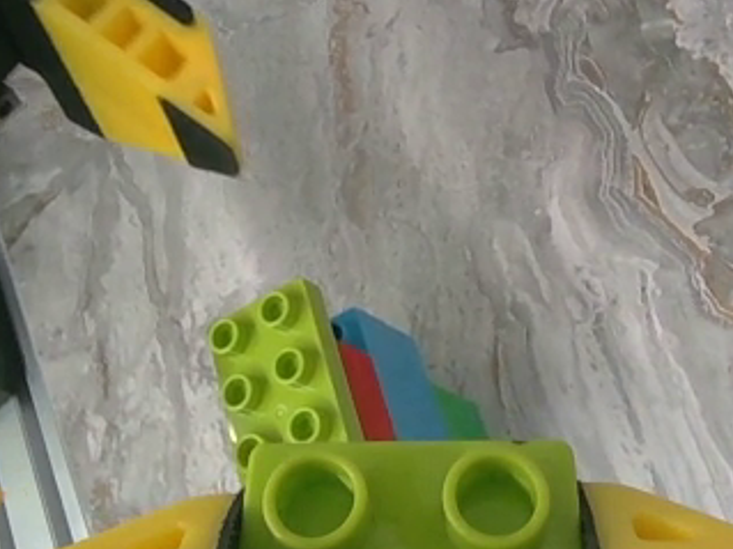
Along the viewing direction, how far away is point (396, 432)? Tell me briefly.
Close to 24.0 centimetres.
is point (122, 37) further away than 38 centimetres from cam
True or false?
false
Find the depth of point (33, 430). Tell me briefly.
Looks like 41.8 centimetres.
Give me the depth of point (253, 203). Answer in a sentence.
Its depth is about 39.2 centimetres.
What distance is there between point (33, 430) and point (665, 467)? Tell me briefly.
Straight line: 28.0 centimetres.
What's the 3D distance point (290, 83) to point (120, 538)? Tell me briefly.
About 33.8 centimetres.
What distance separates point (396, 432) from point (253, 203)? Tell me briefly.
Estimated: 17.8 centimetres.
